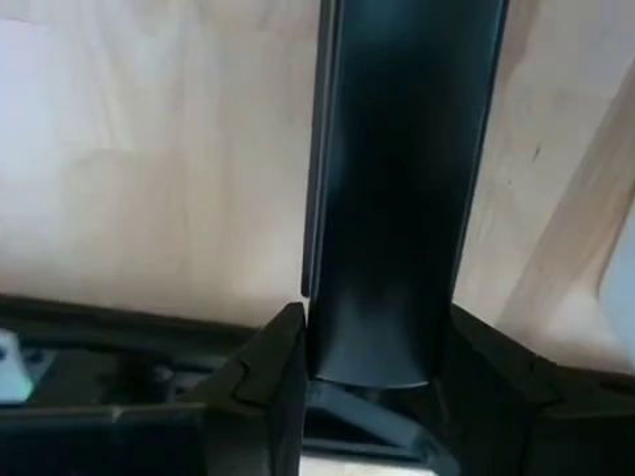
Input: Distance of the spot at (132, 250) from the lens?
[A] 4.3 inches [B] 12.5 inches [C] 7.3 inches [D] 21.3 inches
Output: [C] 7.3 inches
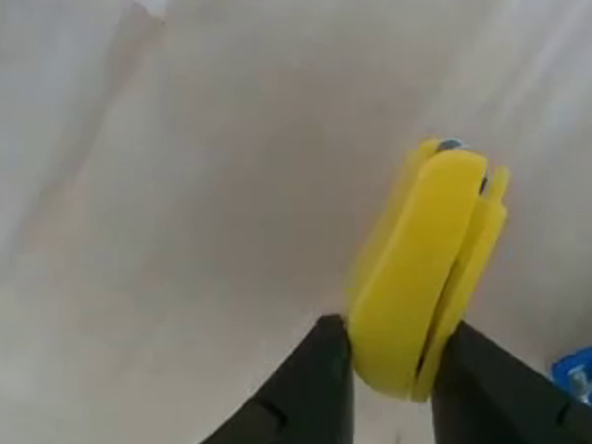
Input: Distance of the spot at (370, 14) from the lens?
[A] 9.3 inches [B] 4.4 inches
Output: [B] 4.4 inches
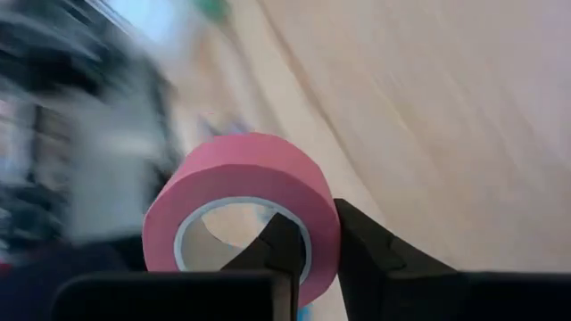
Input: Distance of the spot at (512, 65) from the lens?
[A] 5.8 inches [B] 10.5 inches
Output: [A] 5.8 inches
